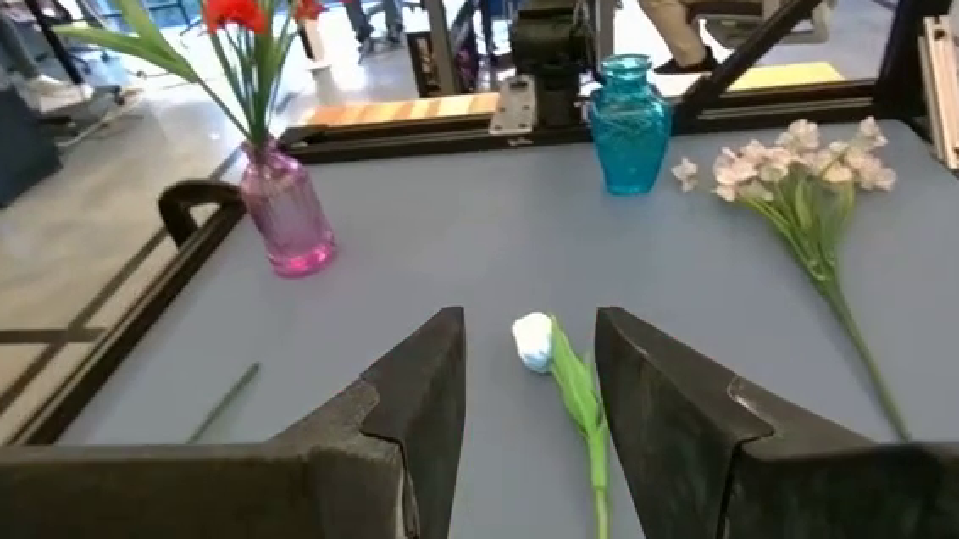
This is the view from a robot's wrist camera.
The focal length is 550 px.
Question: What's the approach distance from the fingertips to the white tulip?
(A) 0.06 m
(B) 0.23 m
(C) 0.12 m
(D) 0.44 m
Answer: (B) 0.23 m

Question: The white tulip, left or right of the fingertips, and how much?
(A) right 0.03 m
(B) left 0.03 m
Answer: (A) right 0.03 m

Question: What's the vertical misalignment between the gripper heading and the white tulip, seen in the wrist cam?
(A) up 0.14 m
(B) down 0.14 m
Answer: (B) down 0.14 m

